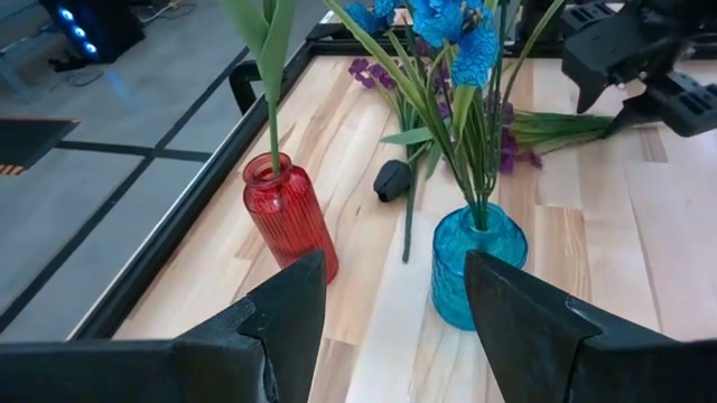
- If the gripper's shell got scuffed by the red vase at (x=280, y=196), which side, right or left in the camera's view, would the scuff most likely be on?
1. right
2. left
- 2. left
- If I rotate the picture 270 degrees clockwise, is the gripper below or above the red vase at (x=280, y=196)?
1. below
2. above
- 2. above
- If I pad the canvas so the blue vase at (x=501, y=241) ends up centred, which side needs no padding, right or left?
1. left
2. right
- 1. left
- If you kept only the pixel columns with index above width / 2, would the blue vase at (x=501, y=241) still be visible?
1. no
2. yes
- 2. yes
